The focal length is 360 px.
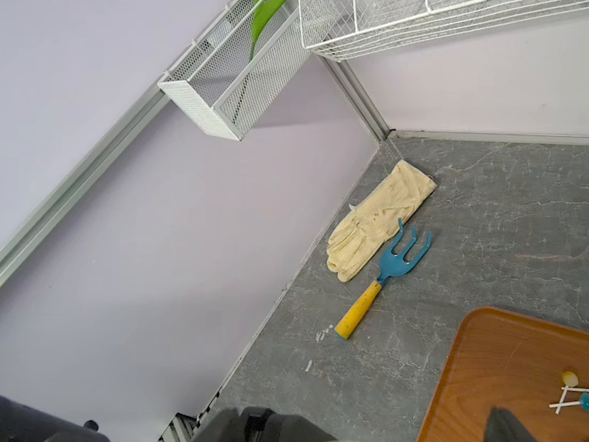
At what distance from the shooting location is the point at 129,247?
650mm

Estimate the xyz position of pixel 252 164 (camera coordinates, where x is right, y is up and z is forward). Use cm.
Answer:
(-7.4, 10.1, 72.6)

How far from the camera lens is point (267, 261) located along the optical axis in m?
0.767

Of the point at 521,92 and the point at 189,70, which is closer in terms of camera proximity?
the point at 521,92

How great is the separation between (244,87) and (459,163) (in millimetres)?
382

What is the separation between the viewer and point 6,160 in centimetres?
57.0

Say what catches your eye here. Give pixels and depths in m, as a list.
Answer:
- wooden tray [500, 360]: 0.385 m

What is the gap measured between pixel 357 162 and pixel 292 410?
51.7 cm

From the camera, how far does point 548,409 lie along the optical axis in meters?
0.327

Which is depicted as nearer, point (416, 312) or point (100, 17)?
point (416, 312)

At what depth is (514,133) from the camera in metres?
0.577

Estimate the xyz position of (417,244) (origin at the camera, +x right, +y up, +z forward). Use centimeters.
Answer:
(20.9, -3.6, 57.1)

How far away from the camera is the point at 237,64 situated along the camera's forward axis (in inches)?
25.57

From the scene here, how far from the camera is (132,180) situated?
0.637 meters

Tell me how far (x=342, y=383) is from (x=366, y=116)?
1.809 feet

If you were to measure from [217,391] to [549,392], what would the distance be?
0.616 metres

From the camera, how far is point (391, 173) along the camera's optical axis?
28.24 inches
